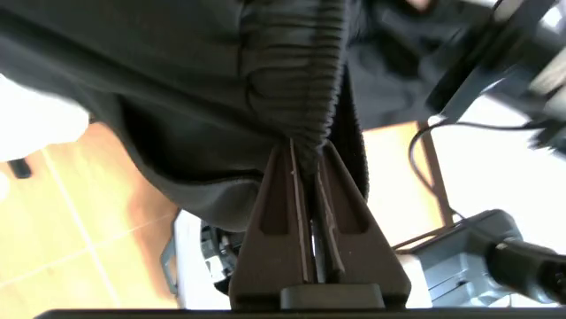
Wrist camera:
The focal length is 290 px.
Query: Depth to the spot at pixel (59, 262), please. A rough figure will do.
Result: Approximately 1083mm
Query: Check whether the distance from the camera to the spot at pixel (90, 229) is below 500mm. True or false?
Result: False
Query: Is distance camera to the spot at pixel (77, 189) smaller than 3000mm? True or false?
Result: True
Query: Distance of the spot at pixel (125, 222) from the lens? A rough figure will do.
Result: Approximately 1150mm
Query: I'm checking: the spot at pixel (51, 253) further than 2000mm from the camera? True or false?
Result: False
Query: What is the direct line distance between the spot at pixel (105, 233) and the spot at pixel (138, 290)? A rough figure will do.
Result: Approximately 265mm
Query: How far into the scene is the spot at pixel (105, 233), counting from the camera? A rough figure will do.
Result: Approximately 1129mm
